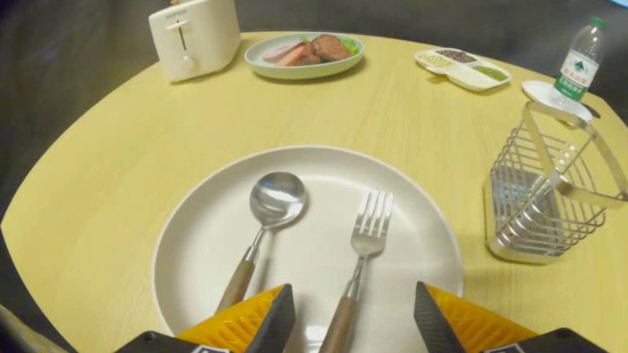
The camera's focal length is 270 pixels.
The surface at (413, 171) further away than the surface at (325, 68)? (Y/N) N
